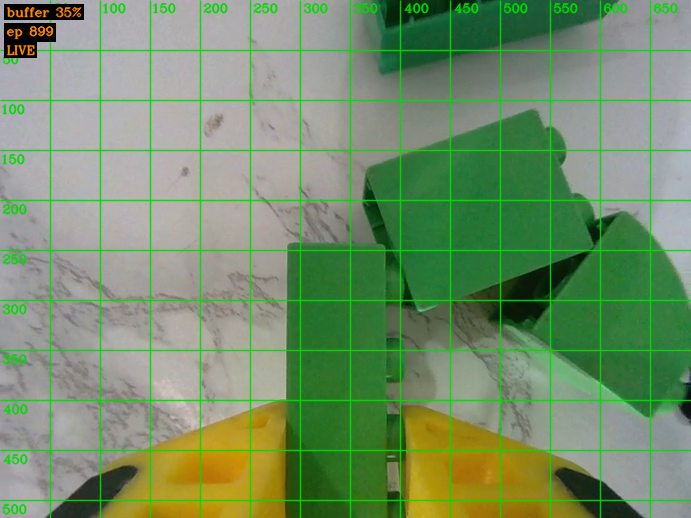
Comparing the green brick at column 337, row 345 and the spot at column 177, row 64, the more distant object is the spot at column 177, row 64.
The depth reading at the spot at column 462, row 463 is 7.0 cm.
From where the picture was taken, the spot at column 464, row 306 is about 11.6 cm away.
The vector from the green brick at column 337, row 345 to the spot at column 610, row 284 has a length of 5.6 cm.
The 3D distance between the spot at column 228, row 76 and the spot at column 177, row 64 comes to 1.6 cm.
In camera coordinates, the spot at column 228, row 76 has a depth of 12.4 cm.
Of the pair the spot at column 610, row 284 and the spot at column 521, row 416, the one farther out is the spot at column 521, row 416.
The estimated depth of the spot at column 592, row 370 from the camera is 8.3 cm.
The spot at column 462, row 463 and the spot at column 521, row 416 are 5.2 cm apart.
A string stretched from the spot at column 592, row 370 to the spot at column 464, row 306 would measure 3.8 cm.
